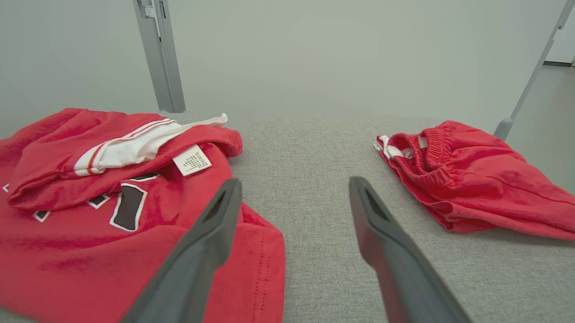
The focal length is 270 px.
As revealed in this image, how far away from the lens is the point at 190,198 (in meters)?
0.220

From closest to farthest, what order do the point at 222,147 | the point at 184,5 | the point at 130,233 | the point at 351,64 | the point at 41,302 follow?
the point at 41,302 < the point at 130,233 < the point at 222,147 < the point at 184,5 < the point at 351,64

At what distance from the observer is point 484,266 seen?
214 millimetres

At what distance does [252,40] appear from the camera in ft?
2.157

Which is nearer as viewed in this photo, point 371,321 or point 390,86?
point 371,321

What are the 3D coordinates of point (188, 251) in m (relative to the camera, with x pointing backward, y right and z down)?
(-0.073, -0.027, 0.024)

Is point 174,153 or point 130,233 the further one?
point 174,153

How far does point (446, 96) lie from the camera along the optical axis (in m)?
0.766

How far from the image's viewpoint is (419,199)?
259 mm

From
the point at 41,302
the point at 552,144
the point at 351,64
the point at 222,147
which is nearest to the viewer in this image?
the point at 41,302

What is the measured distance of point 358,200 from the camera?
9.5cm

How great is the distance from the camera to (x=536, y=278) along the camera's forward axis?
20.8cm

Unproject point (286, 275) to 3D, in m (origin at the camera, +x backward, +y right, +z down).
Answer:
(-0.196, -0.001, 0.083)

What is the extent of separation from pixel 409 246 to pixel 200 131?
9.27 inches

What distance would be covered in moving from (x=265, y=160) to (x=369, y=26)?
52.2cm

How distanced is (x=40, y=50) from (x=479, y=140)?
36.63 inches

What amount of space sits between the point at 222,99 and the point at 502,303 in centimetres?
69.1

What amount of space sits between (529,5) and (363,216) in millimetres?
894

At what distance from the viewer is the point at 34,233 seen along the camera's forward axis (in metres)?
0.197

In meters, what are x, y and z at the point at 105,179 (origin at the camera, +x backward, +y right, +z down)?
(-0.238, -0.163, 0.016)

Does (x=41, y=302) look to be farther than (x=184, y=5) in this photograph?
No

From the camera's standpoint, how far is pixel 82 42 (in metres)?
0.636

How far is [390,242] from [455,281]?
172 millimetres
